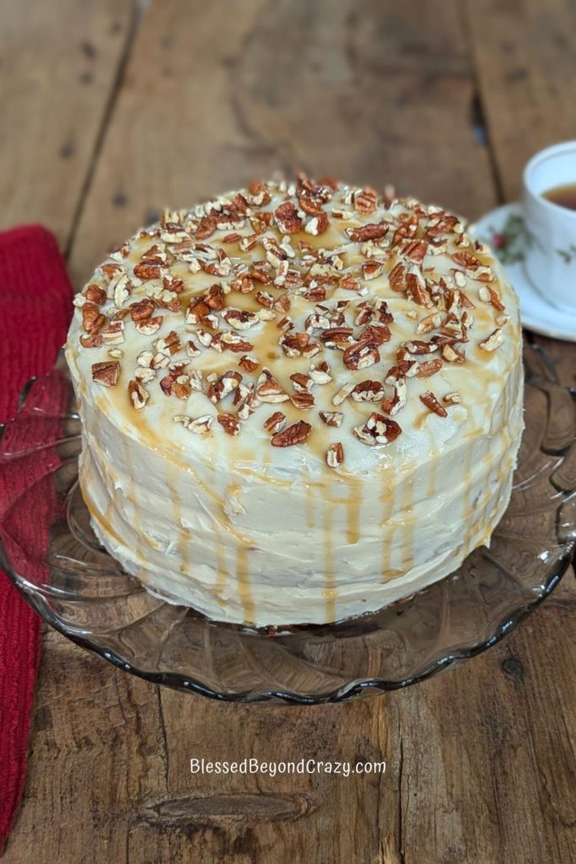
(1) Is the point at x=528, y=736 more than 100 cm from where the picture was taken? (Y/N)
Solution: N
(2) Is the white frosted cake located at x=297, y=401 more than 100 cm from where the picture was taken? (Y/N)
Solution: N
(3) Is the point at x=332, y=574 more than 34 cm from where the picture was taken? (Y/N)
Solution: Y
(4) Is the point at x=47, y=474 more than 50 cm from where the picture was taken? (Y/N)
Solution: Y
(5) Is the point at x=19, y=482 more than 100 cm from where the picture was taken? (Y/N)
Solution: N
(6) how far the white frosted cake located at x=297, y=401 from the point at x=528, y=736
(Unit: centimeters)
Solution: The straight-line distance between the white frosted cake located at x=297, y=401 and the point at x=528, y=736 is 21.5 cm.
